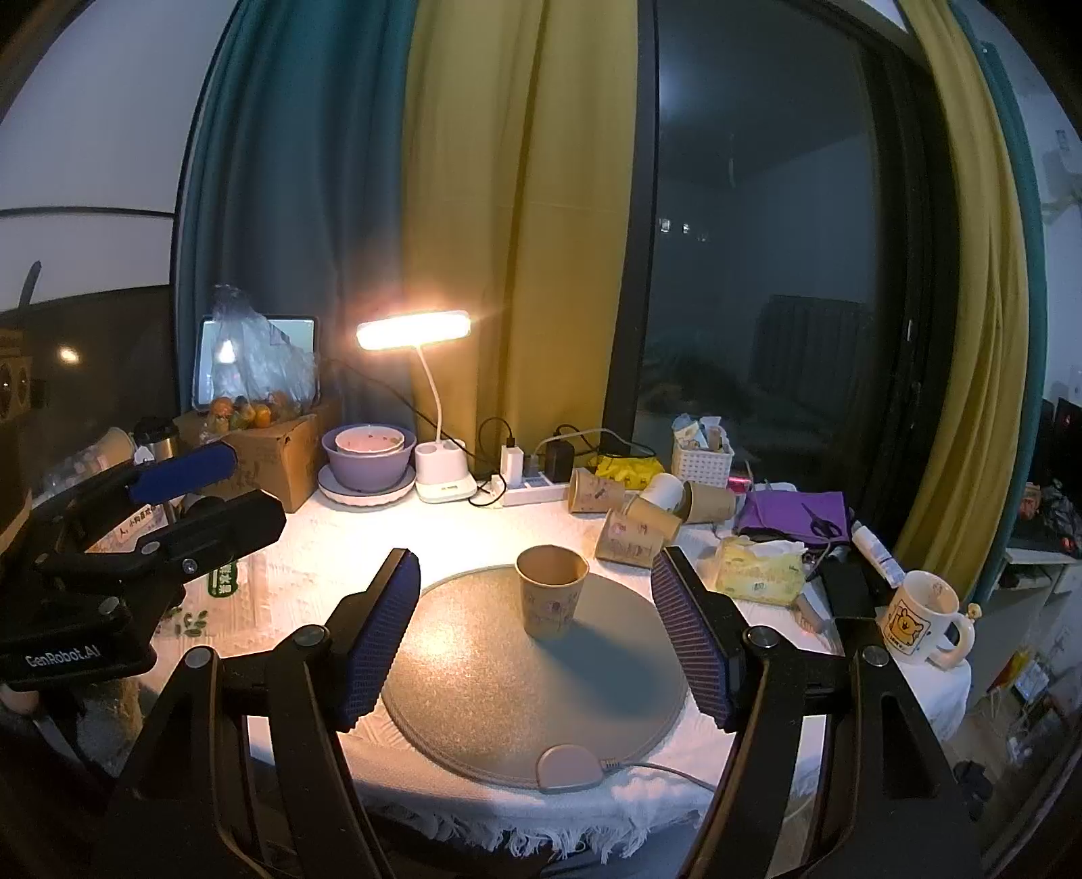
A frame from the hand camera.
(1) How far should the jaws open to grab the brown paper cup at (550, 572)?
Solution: 57 mm.
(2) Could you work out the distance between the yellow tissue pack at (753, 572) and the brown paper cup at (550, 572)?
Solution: 255 mm.
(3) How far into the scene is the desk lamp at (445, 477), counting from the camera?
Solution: 705 mm.
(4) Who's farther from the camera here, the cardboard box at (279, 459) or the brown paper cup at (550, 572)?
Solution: The cardboard box.
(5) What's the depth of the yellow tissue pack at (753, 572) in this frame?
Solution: 448 mm.
